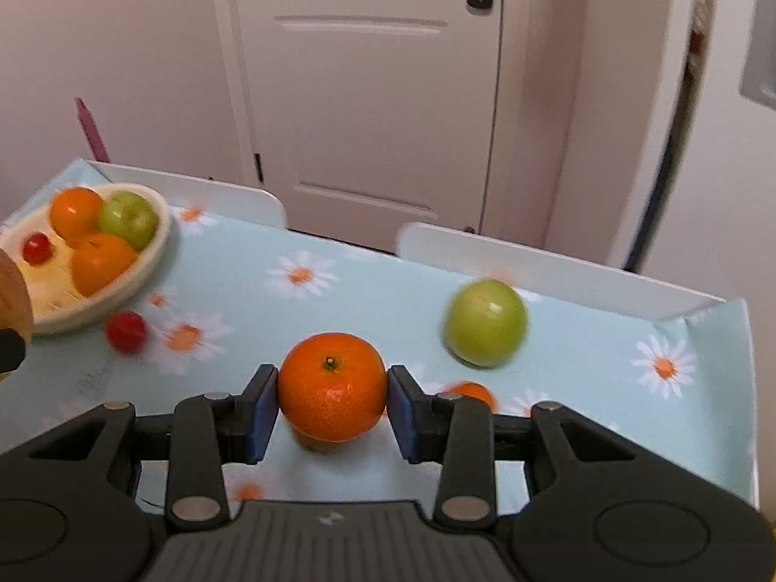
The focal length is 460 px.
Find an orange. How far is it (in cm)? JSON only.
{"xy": [332, 387], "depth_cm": 12.6}
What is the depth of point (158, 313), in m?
0.34
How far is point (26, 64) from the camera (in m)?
0.73
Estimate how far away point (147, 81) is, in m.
1.07
